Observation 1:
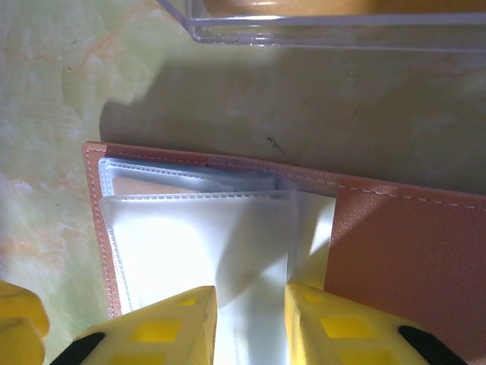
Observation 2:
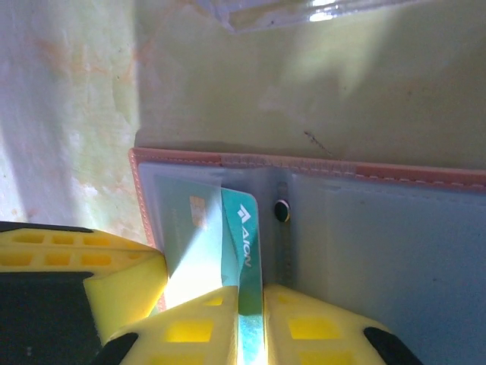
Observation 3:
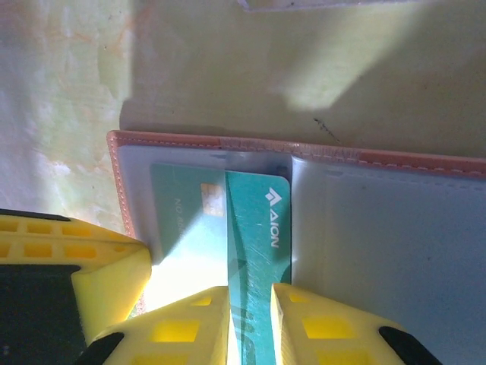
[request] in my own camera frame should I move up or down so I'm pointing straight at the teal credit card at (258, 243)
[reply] up
